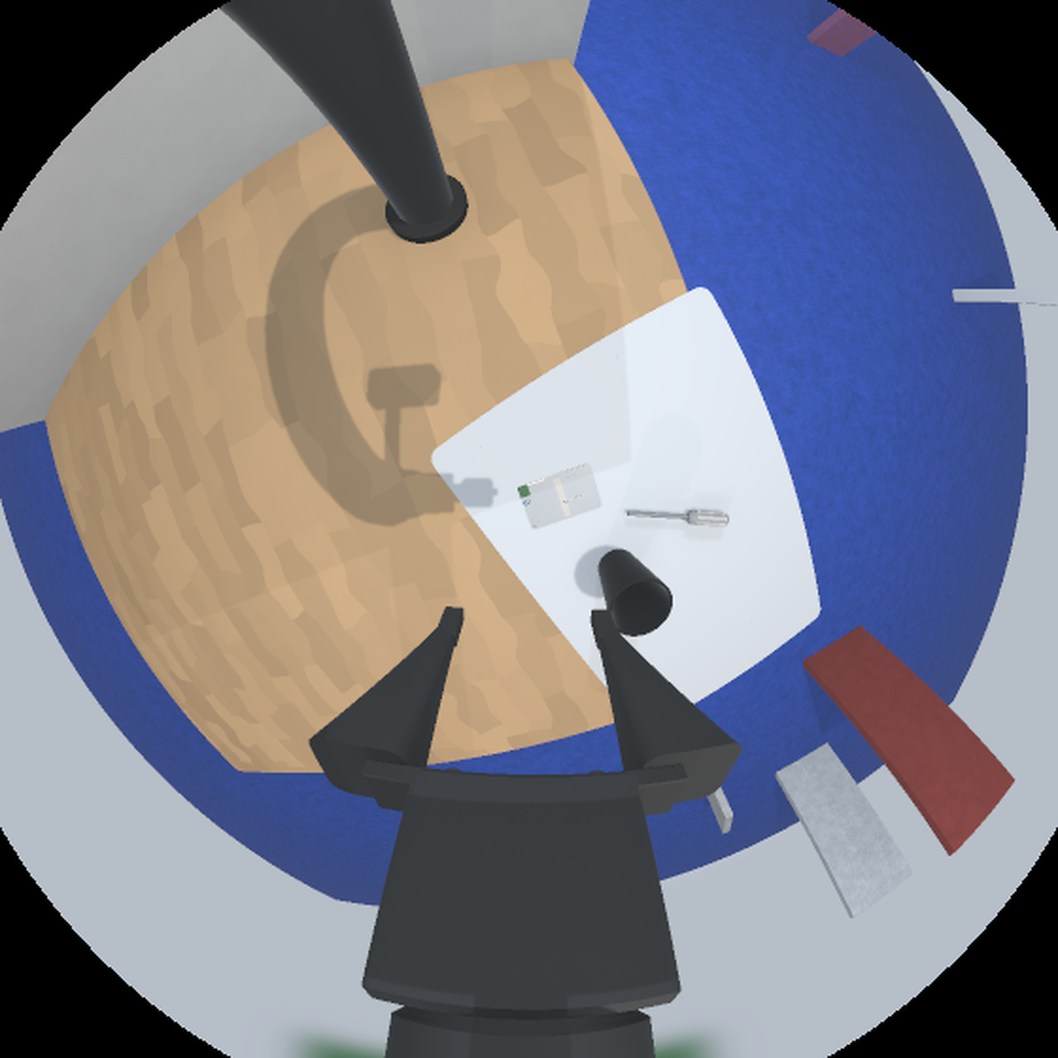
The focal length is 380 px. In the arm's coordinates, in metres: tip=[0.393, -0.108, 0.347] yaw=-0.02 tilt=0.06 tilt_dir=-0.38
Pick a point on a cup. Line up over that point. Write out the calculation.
Cup: pixel (637, 599)
Spot straight below the gripper: (516, 484)
Offset right in the picture ≈ 0.141 m
Offset up in the picture ≈ -0.123 m
Picture right, in the arm's axes = (cos(yaw), sin(yaw)) = (cos(-0.02), sin(-0.02)) = (1.000, -0.020)
Picture up, in the arm's axes = (-sin(yaw), cos(yaw)) = (0.020, 1.000)
Move = offset right · picture right + offset up · picture up = 0.141 · (1.000, -0.020) + (-0.123) · (0.020, 1.000) = (0.139, -0.126) m
New position = tip + move = (0.393, -0.108) + (0.139, -0.126) = (0.532, -0.234) m
Distance to move = √(0.139² + (-0.126)²) = 0.188 m
Lined up before the move (within 0.02 m)? 0.188 ≥ 0.02, so no
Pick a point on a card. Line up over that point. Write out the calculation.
Card: pixel (560, 495)
Spot straight below the gripper: (516, 484)
Offset right in the picture ≈ 0.049 m
Offset up in the picture ≈ -0.012 m
Picture right, in the arm's axes = (cos(yaw), sin(yaw)) = (cos(-0.02), sin(-0.02)) = (1.000, -0.020)
Picture up, in the arm's axes = (-sin(yaw), cos(yaw)) = (0.020, 1.000)
Move = offset right · picture right + offset up · picture up = 0.049 · (1.000, -0.020) + (-0.012) · (0.020, 1.000) = (0.049, -0.013) m
New position = tip + move = (0.393, -0.108) + (0.049, -0.013) = (0.442, -0.121) m
Distance to move = √(0.049² + (-0.013)²) = 0.051 m
Lined up before the move (within 0.02 m)? 0.051 ≥ 0.02, so no
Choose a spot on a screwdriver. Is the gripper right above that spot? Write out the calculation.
Screwdriver: pixel (690, 516)
Spot straight below the gripper: (516, 484)
Offset right in the picture ≈ 0.209 m
Offset up in the picture ≈ -0.031 m
Picture right, in the arm's axes = (cos(yaw), sin(yaw)) = (cos(-0.02), sin(-0.02)) = (1.000, -0.020)
Picture up, in the arm's axes = (-sin(yaw), cos(yaw)) = (0.020, 1.000)
Move = offset right · picture right + offset up · picture up = 0.209 · (1.000, -0.020) + (-0.031) · (0.020, 1.000) = (0.208, -0.035) m
New position = tip + move = (0.393, -0.108) + (0.208, -0.035) = (0.601, -0.143) m
Distance to move = √(0.208² + (-0.035)²) = 0.211 m
Lined up (within 0.02 m)? 0.211 ≥ 0.02, so no
